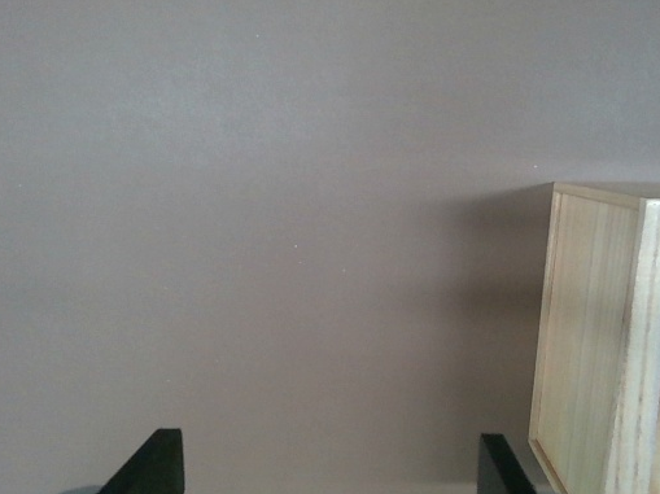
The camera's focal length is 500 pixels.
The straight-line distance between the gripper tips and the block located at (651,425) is 38.5cm.
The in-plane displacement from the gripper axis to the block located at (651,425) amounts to 26.2cm right and 9.5cm down.
